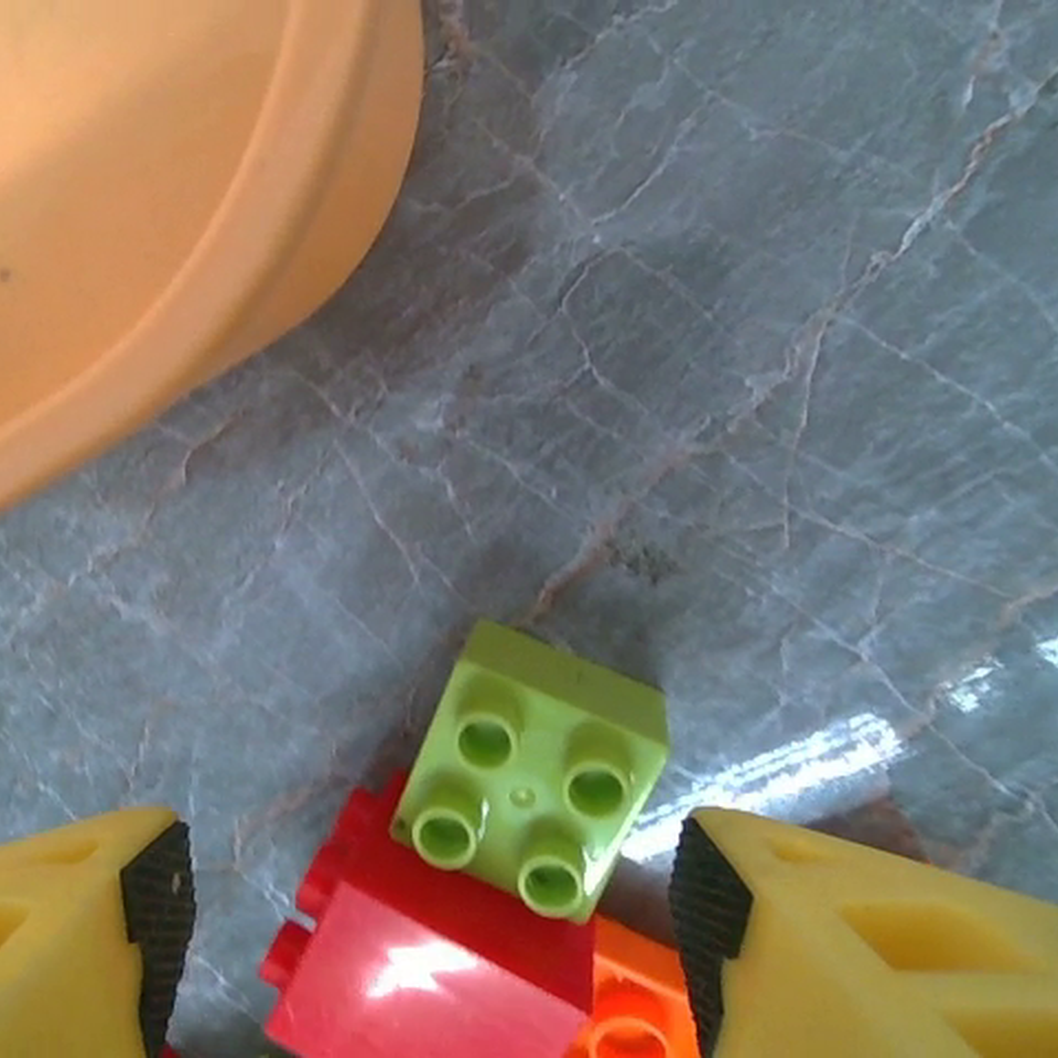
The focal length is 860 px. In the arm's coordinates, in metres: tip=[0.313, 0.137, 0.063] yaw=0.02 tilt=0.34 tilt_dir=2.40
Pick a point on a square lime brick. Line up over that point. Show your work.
Square lime brick: at (543, 754)
Going straight down, the gripper lands at: (476, 741)
Error right in the picture: about 0.009 m
Error up in the picture: about -0.002 m
Picture right, in the arm's axes = (cos(yaw), sin(yaw)) = (cos(0.02), sin(0.02)) = (1.000, 0.020)
Picture up, in the arm's axes = (-sin(yaw), cos(yaw)) = (-0.020, 1.000)
Move = error right * picture right + error up * picture up = 0.009 * (1.000, 0.020) + (-0.002) * (-0.020, 1.000) = (0.009, -0.002) m
Goal = tip + move = (0.313, 0.137) + (0.009, -0.002) = (0.322, 0.135) m
Length of the move = sqrt(0.009^2 + (-0.002)^2) = 0.009 m
Already lined up (within 0.02 m)? 0.009 < 0.02, so yes
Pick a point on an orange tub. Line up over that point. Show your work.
Orange tub: at (9, 221)
Going straight down, the gripper lands at: (476, 741)
Error right in the picture: about -0.079 m
Error up in the picture: about 0.073 m
Picture right, in the arm's axes = (cos(yaw), sin(yaw)) = (cos(0.02), sin(0.02)) = (1.000, 0.020)
Picture up, in the arm's axes = (-sin(yaw), cos(yaw)) = (-0.020, 1.000)
Move = error right * picture right + error up * picture up = -0.079 * (1.000, 0.020) + 0.073 * (-0.020, 1.000) = (-0.080, 0.071) m
Goal = tip + move = (0.313, 0.137) + (-0.080, 0.071) = (0.233, 0.208) m
Length of the move = sqrt((-0.080)^2 + 0.071^2) = 0.107 m
Already lined up (within 0.02 m)? 0.107 >= 0.02, so no
